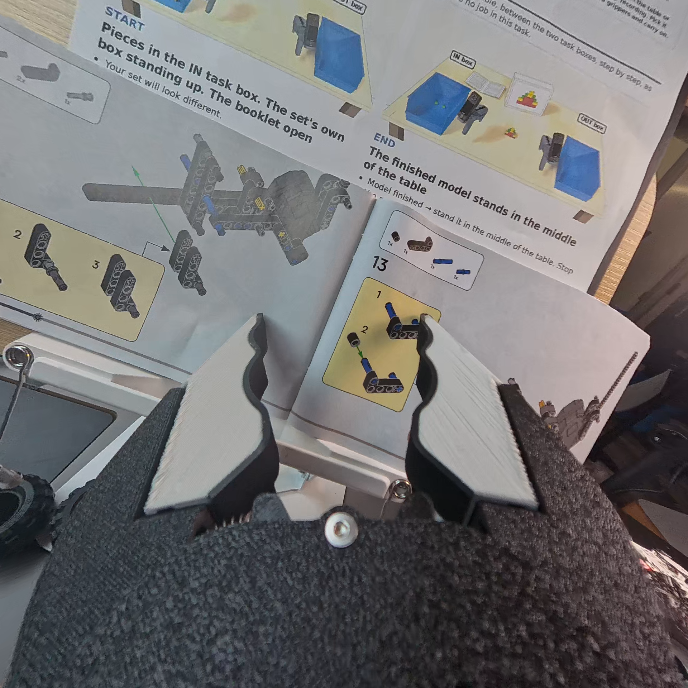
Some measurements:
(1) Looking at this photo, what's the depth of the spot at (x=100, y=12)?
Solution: I'd say 5.1 in.
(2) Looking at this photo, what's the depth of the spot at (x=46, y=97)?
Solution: I'd say 5.2 in.
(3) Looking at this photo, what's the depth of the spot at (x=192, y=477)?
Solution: I'd say 2.5 in.
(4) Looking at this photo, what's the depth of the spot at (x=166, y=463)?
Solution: I'd say 2.6 in.
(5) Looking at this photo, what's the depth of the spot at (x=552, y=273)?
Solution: I'd say 6.0 in.
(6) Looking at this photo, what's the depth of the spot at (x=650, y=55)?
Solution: I'd say 5.7 in.
